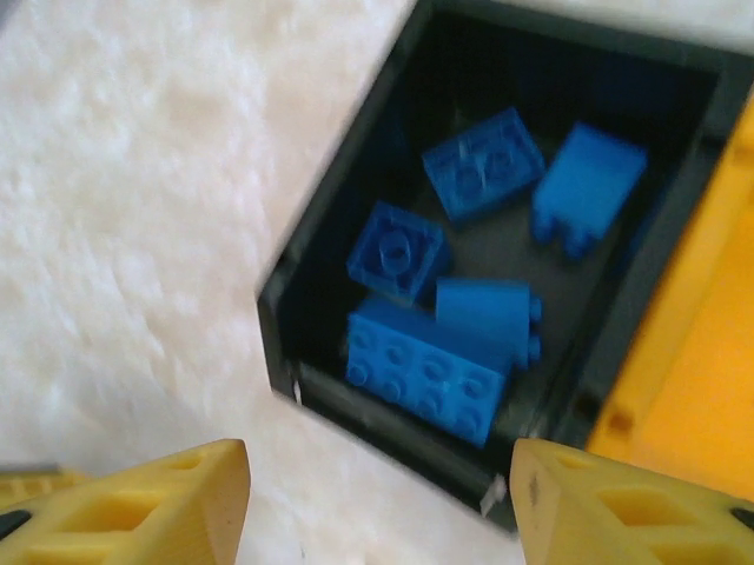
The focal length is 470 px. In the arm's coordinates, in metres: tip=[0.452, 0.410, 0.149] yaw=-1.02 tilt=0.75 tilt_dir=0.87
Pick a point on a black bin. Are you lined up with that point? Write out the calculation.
Black bin: pixel (295, 341)
Where the gripper would land if lowered vertically: (446, 435)
Offset right in the picture ~ -0.059 m
Offset up in the picture ~ 0.037 m
Picture right, in the arm's axes = (cos(yaw), sin(yaw)) = (cos(-1.02), sin(-1.02)) = (0.523, -0.852)
Picture up, in the arm's axes = (-sin(yaw), cos(yaw)) = (0.852, 0.523)
Move = offset right * picture right + offset up * picture up = -0.059 * (0.523, -0.852) + 0.037 * (0.852, 0.523) = (0.001, 0.070) m
New position = tip + move = (0.452, 0.410) + (0.001, 0.070) = (0.453, 0.480) m
Length of the move = sqrt(0.001**2 + 0.070**2) = 0.070 m
Lined up (within 0.02 m)? 0.070 >= 0.02, so no
